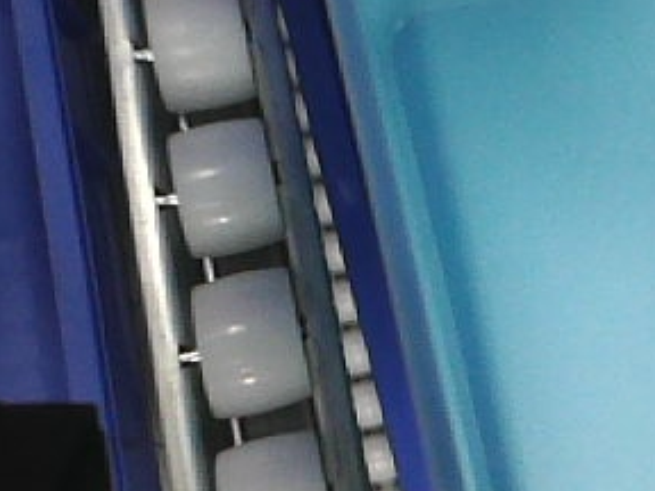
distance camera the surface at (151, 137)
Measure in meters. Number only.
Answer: 0.269
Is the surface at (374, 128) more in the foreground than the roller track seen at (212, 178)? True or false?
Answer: True
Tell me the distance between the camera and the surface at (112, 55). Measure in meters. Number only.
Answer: 0.282
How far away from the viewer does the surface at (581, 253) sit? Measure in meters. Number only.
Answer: 0.254
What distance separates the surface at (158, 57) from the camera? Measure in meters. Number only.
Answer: 0.283
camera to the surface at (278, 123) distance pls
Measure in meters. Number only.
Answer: 0.277
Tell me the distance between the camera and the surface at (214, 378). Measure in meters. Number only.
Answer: 0.262
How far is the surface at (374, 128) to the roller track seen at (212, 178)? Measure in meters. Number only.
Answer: 0.095
